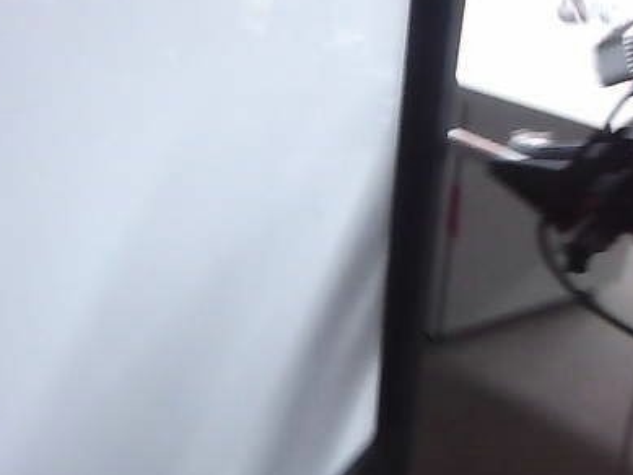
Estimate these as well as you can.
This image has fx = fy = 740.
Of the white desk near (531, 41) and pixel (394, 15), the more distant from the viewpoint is the white desk near (531, 41).
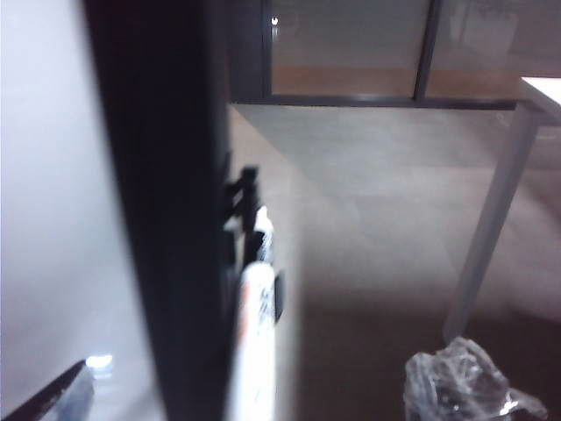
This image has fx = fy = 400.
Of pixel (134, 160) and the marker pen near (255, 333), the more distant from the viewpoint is pixel (134, 160).
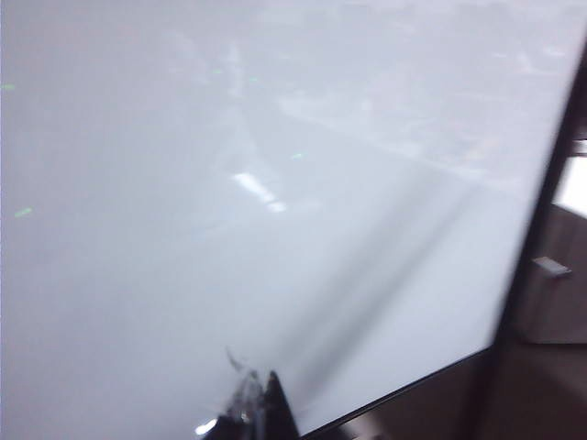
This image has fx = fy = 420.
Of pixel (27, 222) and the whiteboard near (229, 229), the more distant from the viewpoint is the whiteboard near (229, 229).
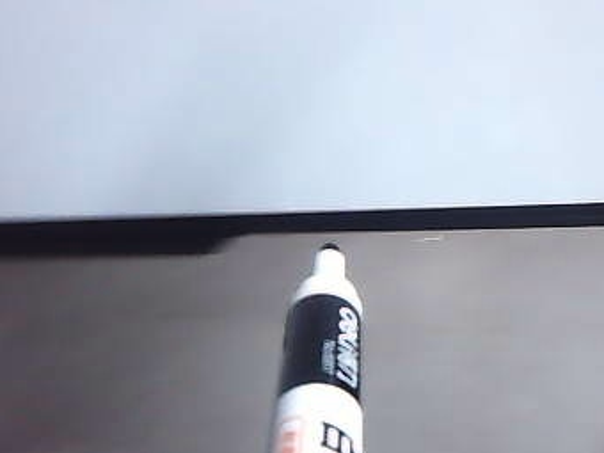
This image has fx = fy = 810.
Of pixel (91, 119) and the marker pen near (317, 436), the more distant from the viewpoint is pixel (91, 119).
